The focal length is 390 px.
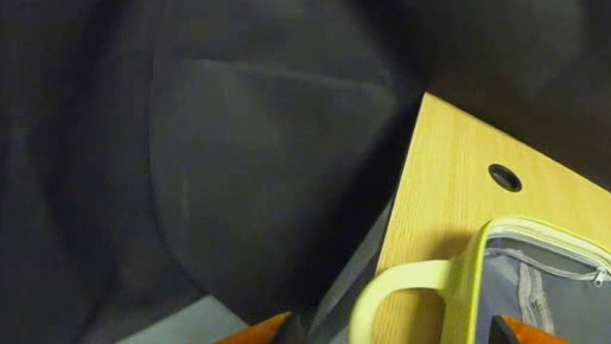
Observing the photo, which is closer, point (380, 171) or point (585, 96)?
point (585, 96)

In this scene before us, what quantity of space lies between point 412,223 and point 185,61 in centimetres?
38.5

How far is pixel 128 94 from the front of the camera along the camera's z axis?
1.616 feet

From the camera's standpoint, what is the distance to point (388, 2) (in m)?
0.462

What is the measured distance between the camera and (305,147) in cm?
64.6

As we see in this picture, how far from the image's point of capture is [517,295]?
0.281 meters

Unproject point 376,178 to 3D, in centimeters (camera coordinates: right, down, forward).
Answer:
(13.9, 1.5, 73.2)

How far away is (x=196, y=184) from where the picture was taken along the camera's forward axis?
0.641m

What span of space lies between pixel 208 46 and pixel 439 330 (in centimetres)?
47.0

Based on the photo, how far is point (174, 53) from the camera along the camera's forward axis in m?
0.482

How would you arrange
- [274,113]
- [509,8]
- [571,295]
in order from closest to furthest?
1. [571,295]
2. [509,8]
3. [274,113]

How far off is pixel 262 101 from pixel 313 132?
0.110 m

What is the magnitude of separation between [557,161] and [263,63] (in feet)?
1.738

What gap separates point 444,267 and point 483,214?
0.177m

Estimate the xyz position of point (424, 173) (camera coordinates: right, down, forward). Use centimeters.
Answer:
(14.3, 0.3, 44.1)

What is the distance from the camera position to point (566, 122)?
493 mm

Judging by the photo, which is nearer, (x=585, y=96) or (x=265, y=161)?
(x=585, y=96)

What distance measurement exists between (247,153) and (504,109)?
0.429 metres

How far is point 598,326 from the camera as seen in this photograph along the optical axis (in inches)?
10.07

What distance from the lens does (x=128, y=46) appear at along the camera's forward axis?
1.457ft

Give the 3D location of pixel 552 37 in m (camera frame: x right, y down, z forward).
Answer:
(0.323, -0.213, 0.403)

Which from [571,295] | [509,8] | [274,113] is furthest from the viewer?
[274,113]

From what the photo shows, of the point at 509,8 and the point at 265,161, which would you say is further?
the point at 265,161
